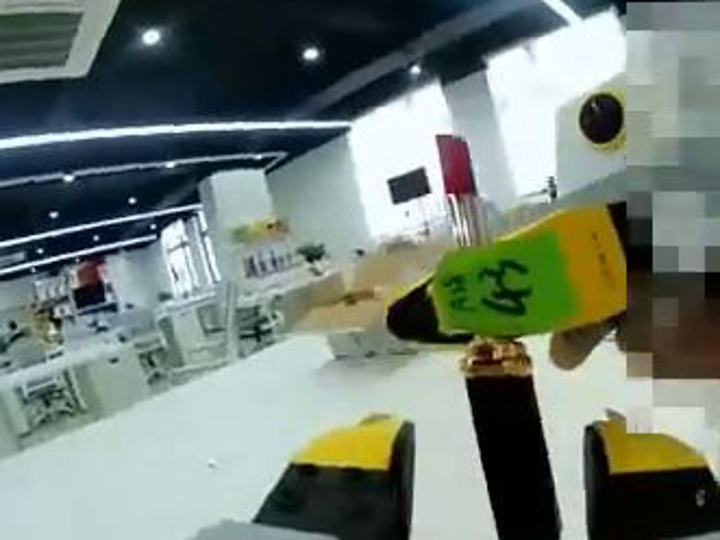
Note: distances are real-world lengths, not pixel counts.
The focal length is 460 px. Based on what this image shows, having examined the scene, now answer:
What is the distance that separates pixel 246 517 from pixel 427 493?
0.211 metres

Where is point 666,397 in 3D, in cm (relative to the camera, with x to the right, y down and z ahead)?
(30.4, 14.7, 38.7)

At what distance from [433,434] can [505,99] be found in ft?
17.938

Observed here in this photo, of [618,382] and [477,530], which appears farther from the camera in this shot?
[618,382]

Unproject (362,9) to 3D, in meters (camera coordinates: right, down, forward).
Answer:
(-0.102, -2.330, 3.731)

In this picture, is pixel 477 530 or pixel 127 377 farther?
pixel 127 377

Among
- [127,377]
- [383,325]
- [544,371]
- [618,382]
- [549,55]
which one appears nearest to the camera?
[618,382]

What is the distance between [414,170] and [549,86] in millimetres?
2154

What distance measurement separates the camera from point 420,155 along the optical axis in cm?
612.7

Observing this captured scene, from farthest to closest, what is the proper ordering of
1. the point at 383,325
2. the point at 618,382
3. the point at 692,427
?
the point at 383,325 → the point at 618,382 → the point at 692,427

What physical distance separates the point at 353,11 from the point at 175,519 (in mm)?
4181

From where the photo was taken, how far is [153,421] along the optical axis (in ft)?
3.076

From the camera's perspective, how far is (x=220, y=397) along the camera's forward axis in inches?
40.21

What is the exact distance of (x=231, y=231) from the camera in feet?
17.826

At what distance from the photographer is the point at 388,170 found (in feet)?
21.391

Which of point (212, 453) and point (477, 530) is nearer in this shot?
point (477, 530)

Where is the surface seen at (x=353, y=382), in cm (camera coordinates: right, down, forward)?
(-2.0, 20.9, 85.1)

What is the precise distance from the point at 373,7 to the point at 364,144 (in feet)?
10.046

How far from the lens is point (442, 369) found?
75.6 centimetres

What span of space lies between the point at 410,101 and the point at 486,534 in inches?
252.91

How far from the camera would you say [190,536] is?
433 mm

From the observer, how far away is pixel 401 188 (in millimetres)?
6352

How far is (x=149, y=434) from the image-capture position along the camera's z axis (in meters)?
0.855
